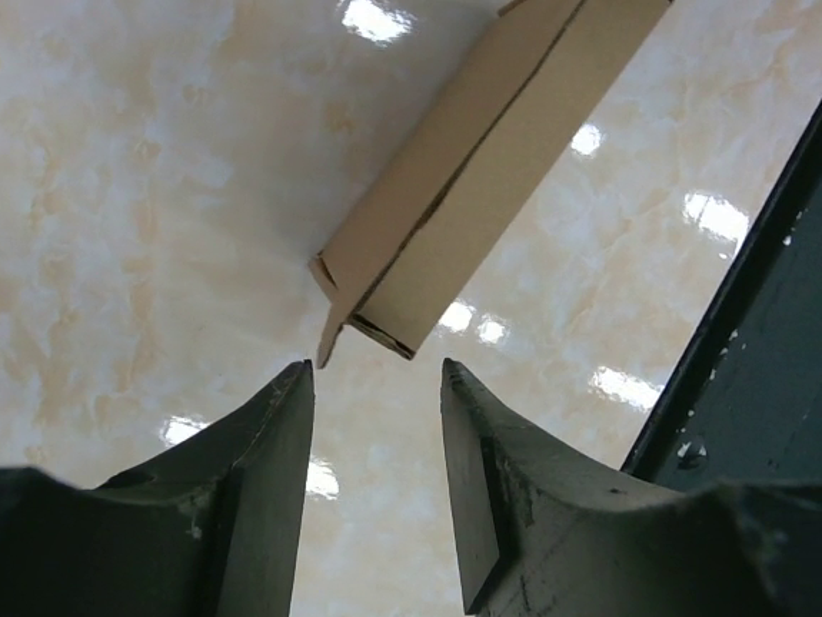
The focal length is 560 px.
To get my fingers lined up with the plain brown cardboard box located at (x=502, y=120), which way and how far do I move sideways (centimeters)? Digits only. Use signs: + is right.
3.4
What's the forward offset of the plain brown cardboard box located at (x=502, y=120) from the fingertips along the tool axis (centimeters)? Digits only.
5.6
